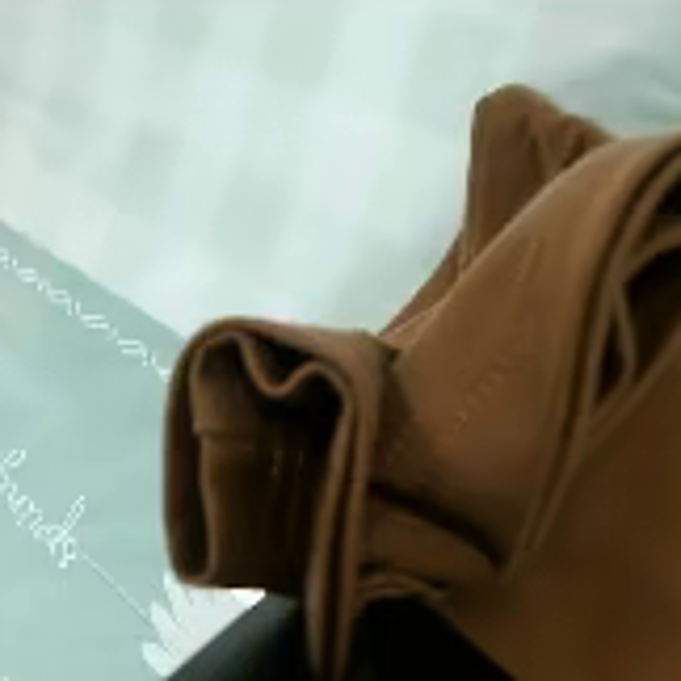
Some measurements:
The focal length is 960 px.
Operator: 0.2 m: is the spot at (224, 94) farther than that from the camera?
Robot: yes
